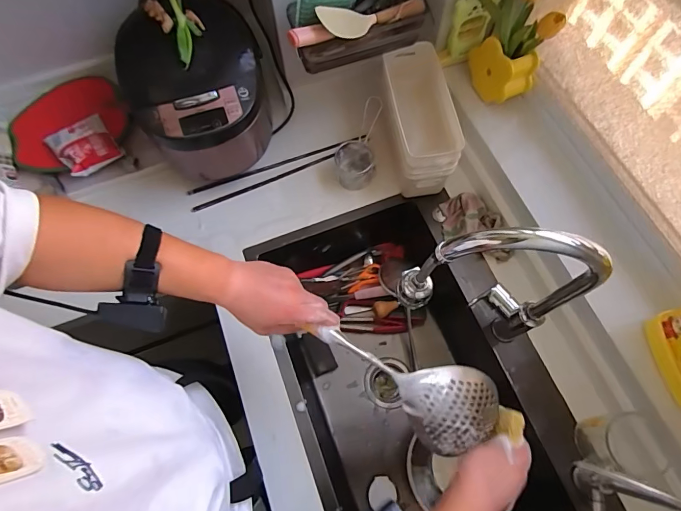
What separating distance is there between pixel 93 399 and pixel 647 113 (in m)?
0.825

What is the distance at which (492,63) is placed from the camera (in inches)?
30.22

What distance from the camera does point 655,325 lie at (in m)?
0.652

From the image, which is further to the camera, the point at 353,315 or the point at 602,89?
the point at 353,315

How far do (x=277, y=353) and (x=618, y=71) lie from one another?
74.3 cm

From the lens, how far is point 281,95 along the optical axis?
944 millimetres

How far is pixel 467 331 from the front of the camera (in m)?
0.902

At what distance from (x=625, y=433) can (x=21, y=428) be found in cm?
73.5

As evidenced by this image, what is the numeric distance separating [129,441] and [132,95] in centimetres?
82.9

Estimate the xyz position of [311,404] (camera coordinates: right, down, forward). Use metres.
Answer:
(-0.065, 0.339, 0.903)

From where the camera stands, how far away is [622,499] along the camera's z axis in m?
0.646

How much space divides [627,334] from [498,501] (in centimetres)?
40.4

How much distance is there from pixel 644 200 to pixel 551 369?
334 millimetres

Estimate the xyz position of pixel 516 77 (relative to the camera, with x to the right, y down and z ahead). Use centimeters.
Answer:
(33.3, -33.6, 75.1)

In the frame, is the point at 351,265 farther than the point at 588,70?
Yes

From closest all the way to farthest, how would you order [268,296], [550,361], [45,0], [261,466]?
[268,296] → [261,466] → [550,361] → [45,0]

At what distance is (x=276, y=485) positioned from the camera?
0.612 metres

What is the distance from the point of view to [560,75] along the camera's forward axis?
0.741 metres

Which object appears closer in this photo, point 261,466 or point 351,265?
point 261,466

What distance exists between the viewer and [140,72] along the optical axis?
87.6 centimetres

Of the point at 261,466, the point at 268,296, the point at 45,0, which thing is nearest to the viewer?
the point at 268,296

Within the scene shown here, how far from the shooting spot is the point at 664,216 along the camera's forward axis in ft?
2.101

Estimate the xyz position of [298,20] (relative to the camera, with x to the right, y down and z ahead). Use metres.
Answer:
(-0.076, -0.429, 0.728)
